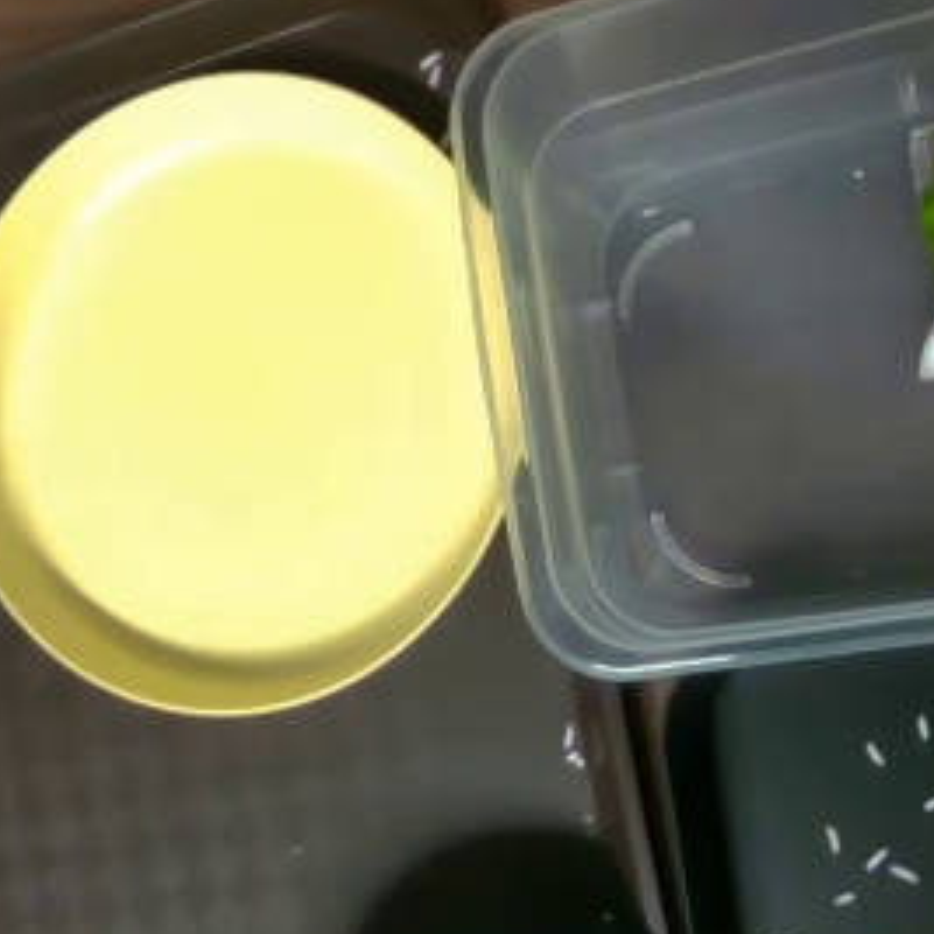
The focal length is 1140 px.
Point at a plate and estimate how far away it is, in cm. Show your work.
Position in the image: (215, 428)
Endpoints: (168, 85), (254, 712)
Apparent size = sqrt((254 - 168)^2 + (712 - 85)^2) = 633 px
Physical size: about 18.9 cm
Depth = focal length * physical size / apparent size = 1140 * 18.9 / 633 = 34.0 cm
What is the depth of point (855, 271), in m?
0.296
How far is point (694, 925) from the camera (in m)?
0.306
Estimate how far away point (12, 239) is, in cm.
35.2
